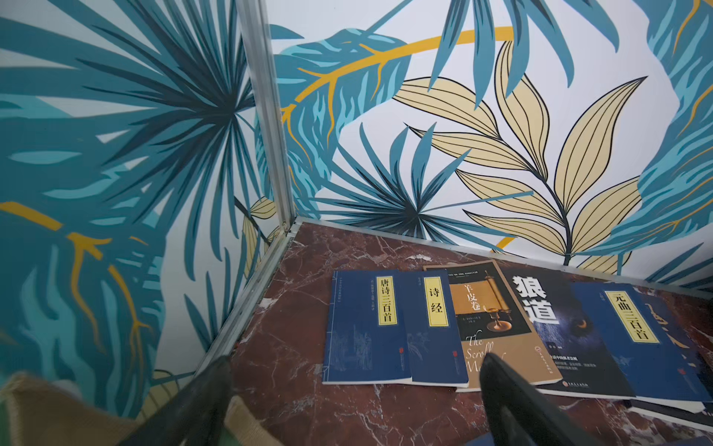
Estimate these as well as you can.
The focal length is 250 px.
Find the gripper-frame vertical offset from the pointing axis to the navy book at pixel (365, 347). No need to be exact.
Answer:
The gripper's vertical error to the navy book at pixel (365, 347), expressed in its own frame, is 25 cm down.
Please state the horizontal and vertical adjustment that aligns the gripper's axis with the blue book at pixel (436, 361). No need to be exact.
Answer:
Aligning the claw with the blue book at pixel (436, 361) in the gripper's frame takes 12 cm to the right and 26 cm down.
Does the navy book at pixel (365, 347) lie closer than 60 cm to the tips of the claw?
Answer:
yes
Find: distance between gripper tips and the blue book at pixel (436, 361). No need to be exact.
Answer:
About 34 cm from the blue book at pixel (436, 361).
